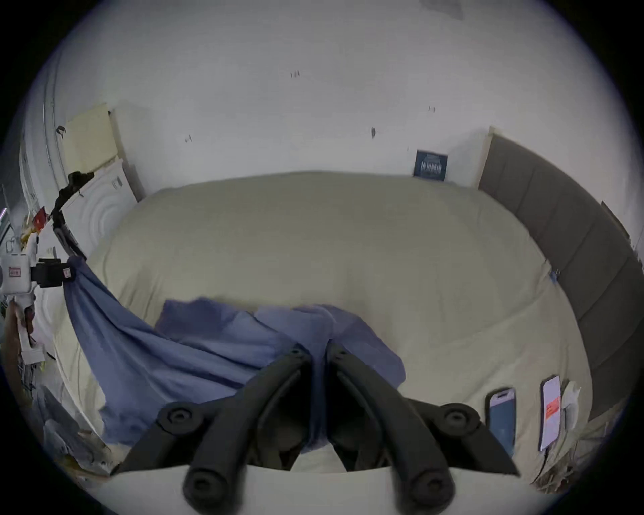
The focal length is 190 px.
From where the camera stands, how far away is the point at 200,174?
0.899 meters

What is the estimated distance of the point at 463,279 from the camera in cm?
33.7

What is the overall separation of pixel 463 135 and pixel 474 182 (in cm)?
26.6

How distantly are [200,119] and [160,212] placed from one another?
1.698ft

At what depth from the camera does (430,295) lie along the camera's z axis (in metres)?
0.322

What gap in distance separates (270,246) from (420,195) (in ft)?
1.827

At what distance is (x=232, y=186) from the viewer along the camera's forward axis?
772 millimetres

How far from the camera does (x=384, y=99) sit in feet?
1.967

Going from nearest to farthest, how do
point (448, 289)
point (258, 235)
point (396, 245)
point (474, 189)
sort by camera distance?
point (448, 289) < point (396, 245) < point (258, 235) < point (474, 189)

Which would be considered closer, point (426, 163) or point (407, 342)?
point (407, 342)

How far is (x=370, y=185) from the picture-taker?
2.248 ft

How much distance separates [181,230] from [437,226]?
805 millimetres

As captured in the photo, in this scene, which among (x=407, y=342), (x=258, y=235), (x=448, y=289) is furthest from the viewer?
(x=258, y=235)

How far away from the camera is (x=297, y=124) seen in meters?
0.717

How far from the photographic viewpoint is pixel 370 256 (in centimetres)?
40.3

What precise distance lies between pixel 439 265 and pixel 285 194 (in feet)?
1.764

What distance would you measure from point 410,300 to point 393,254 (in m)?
0.121

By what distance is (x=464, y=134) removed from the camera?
622mm

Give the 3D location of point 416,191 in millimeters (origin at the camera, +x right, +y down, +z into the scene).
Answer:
(364, -257, 651)

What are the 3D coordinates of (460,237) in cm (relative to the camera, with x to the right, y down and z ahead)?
(37.6, -5.5, 43.2)

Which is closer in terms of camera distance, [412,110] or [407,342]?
[407,342]

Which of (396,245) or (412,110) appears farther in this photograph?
(412,110)

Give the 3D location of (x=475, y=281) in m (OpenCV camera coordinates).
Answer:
(0.334, 0.052, 0.328)
